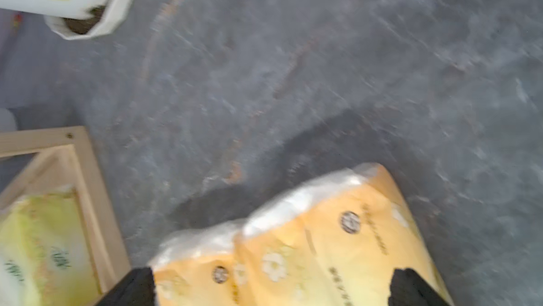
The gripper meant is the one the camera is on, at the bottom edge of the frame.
<question>Is the gripper going to be short of the orange packs seen at (302, 275) even after moving 7cm in the direction it points?</question>
<answer>No.</answer>
<question>You're trying to reach the orange packs seen at (302, 275). Move left or right?</question>
<answer>Right.</answer>
